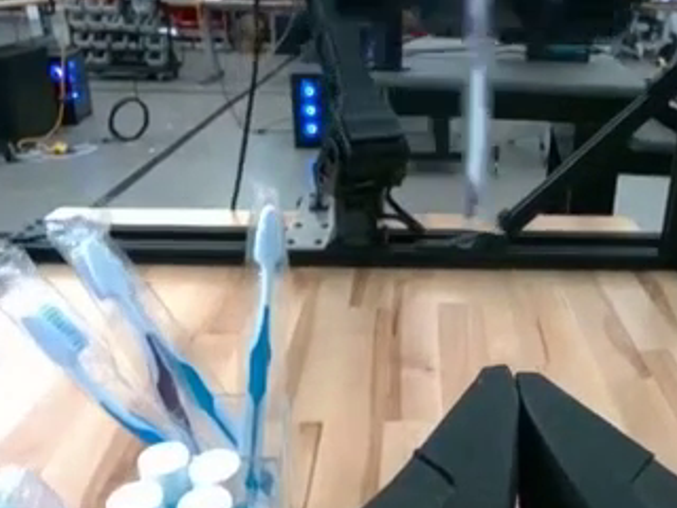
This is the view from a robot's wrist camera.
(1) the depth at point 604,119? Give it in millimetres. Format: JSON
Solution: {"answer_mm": 1021}
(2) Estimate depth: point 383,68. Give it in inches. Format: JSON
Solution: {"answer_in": 42.7}
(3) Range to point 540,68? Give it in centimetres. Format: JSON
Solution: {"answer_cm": 115.4}
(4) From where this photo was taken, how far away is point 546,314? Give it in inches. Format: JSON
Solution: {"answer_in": 25.1}
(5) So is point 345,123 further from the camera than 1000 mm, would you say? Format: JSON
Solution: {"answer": false}
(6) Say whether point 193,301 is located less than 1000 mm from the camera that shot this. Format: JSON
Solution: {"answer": true}
